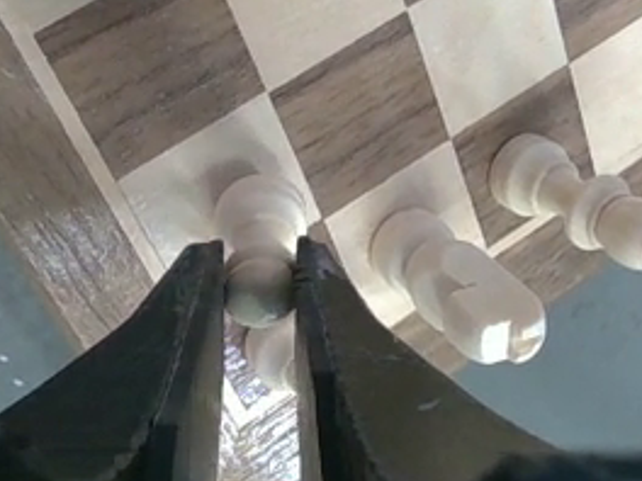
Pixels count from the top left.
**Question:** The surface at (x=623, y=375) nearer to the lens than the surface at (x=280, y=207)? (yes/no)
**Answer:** no

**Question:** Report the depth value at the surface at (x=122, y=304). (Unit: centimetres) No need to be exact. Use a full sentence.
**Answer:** Looking through the camera, the surface at (x=122, y=304) is about 17 cm away.

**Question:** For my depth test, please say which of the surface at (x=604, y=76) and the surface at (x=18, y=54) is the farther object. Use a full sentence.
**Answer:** For the surface at (x=604, y=76) versus the surface at (x=18, y=54), the deeper object is the surface at (x=604, y=76).

